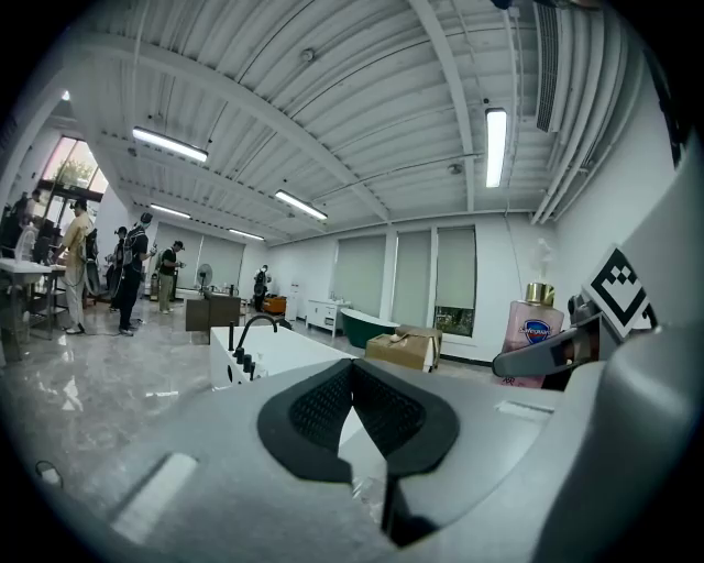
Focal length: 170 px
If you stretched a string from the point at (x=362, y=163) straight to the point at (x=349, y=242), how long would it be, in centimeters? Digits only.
247
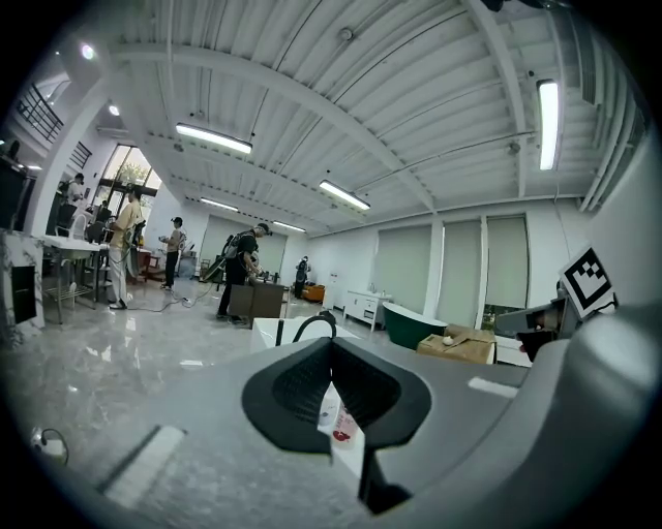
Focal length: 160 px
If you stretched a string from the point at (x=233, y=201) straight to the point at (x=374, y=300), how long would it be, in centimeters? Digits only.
479
